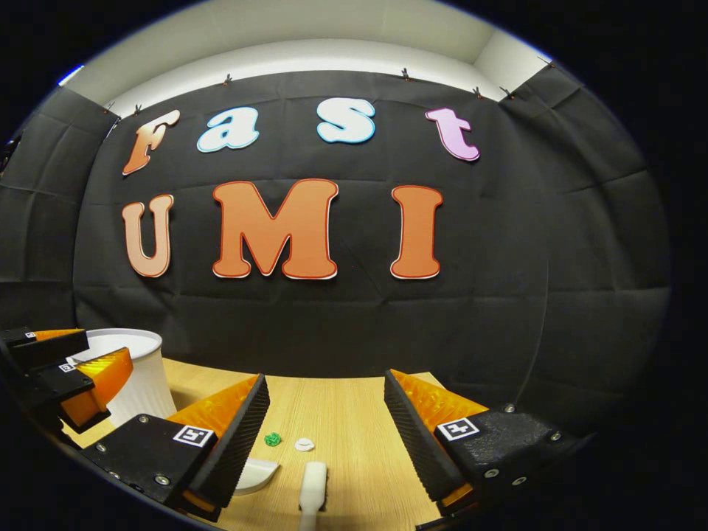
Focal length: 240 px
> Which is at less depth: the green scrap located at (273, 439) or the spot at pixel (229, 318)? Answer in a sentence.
When the green scrap located at (273, 439) and the spot at pixel (229, 318) are compared by distance to the camera, the closer is the green scrap located at (273, 439).
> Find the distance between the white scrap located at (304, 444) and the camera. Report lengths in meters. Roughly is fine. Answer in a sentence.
The picture puts the white scrap located at (304, 444) at a depth of 0.32m.
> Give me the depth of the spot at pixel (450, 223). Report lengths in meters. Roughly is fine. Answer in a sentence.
From where the picture was taken, the spot at pixel (450, 223) is about 0.59m away.
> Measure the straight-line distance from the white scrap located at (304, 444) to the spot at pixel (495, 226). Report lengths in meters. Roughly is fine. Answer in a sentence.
distance from the white scrap located at (304, 444) to the spot at pixel (495, 226) is roughly 0.77m
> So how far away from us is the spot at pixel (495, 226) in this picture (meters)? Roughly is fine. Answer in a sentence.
From the look of it, the spot at pixel (495, 226) is 0.60m from the camera.
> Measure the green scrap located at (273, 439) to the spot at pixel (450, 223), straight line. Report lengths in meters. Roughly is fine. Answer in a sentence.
The Euclidean distance from the green scrap located at (273, 439) to the spot at pixel (450, 223) measures 0.70m.
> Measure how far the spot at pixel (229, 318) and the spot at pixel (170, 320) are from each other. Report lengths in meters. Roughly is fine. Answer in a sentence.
The spot at pixel (229, 318) and the spot at pixel (170, 320) are 0.21m apart.
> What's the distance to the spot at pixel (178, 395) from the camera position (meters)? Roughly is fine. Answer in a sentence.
In this image, the depth of the spot at pixel (178, 395) is roughly 0.41m.
